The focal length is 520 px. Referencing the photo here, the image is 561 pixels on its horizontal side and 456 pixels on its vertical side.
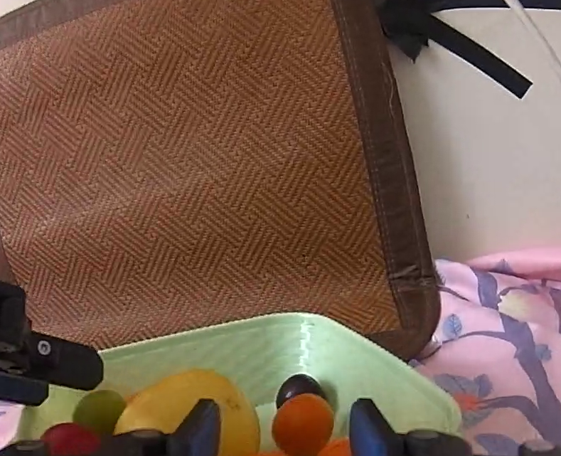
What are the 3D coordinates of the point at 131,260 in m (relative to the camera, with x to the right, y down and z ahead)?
(-0.120, 0.024, 0.418)

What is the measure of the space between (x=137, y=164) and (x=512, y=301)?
0.305 m

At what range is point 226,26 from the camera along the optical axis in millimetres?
378

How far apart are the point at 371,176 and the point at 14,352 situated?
294 millimetres

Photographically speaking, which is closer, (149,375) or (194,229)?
(149,375)

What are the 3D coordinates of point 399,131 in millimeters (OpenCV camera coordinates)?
(88, -72, 384)

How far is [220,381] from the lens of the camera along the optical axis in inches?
8.39

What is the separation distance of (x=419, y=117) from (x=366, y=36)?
0.077 meters

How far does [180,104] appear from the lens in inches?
15.54

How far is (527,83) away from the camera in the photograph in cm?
39.2

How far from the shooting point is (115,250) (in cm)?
41.7

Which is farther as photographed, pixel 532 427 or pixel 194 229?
pixel 194 229

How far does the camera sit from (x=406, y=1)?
37.8 centimetres

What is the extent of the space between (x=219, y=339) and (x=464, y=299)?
18.9 cm

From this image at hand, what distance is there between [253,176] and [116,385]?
0.607 ft

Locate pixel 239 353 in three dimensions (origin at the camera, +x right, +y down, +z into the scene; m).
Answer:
(-0.024, 0.074, 0.306)

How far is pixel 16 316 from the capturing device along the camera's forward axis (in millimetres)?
142

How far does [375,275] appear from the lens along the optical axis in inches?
15.99

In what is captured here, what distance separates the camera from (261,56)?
381mm

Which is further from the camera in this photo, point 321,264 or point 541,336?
point 321,264

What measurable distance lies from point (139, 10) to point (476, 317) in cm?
34.0

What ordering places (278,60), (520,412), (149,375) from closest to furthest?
(520,412) → (149,375) → (278,60)

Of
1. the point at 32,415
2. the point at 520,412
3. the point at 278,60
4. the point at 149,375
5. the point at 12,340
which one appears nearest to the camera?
the point at 12,340
